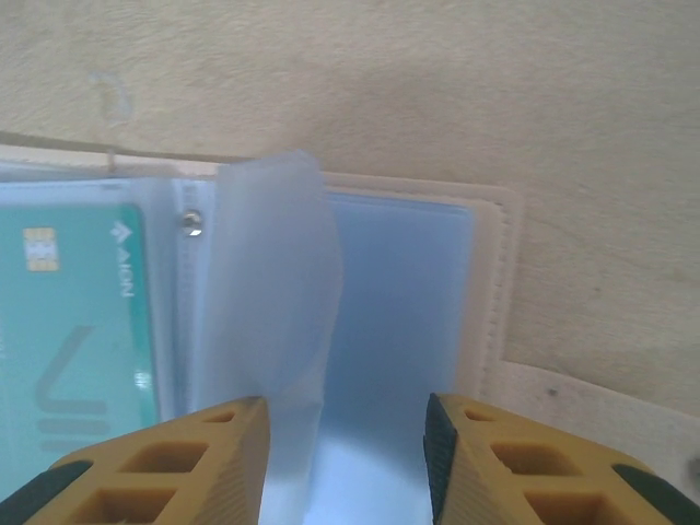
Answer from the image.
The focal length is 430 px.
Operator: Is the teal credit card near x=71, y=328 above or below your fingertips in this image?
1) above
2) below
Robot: 1) above
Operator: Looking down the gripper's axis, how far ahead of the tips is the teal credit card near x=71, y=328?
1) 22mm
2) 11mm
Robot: 1) 22mm
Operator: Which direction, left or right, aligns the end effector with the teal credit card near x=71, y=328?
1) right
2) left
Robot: 2) left
